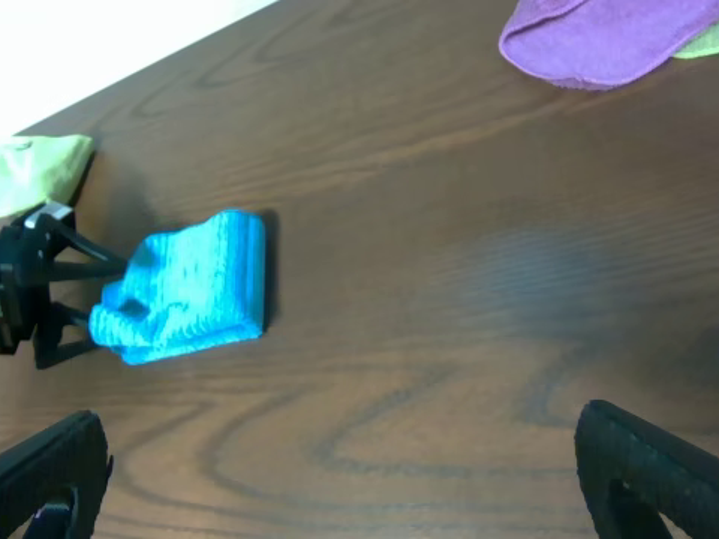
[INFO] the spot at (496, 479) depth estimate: 28.0 cm
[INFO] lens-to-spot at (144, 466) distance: 37.8 cm
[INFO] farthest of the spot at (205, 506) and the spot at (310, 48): the spot at (310, 48)
